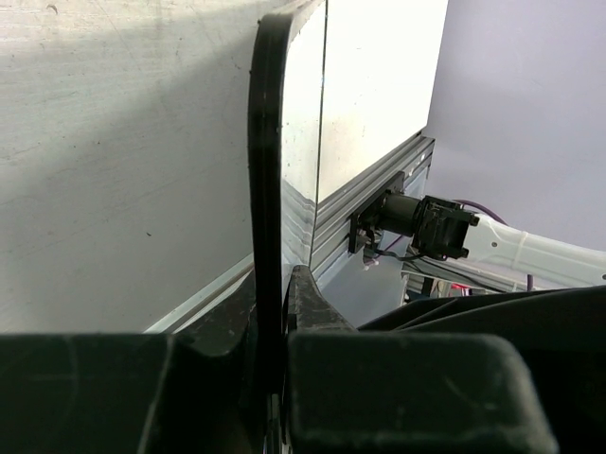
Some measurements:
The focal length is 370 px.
- i need the depth for point (x=134, y=156)
- About 20.8 cm
- Give an estimate of the distance between point (x=134, y=156) and point (x=537, y=39).
- About 71.3 cm
- the depth at point (x=127, y=97)?
- About 19.4 cm
